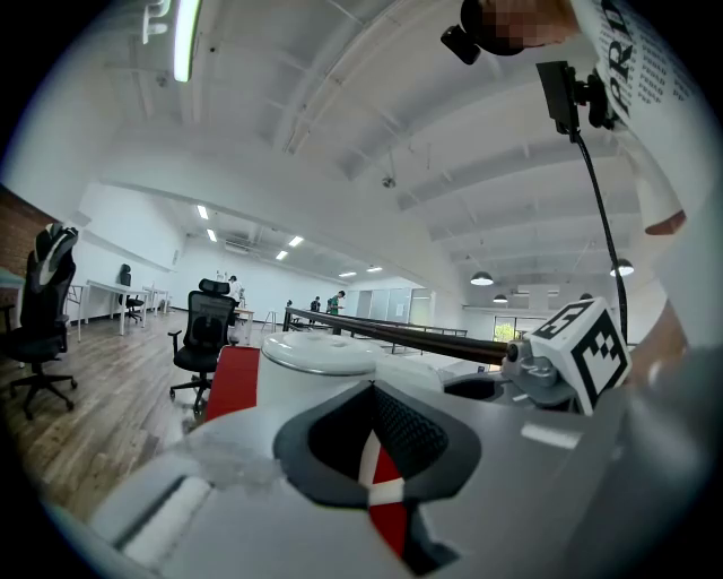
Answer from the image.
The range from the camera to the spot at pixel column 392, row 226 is 348 centimetres.
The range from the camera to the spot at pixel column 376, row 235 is 323 centimetres.
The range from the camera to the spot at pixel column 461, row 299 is 521 centimetres.
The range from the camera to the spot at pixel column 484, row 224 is 325 centimetres.
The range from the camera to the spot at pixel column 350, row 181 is 275 centimetres.
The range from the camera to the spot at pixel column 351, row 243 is 288 centimetres.
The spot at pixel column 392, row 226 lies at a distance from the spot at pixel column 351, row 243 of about 116 centimetres.
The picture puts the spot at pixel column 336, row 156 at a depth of 235 centimetres.
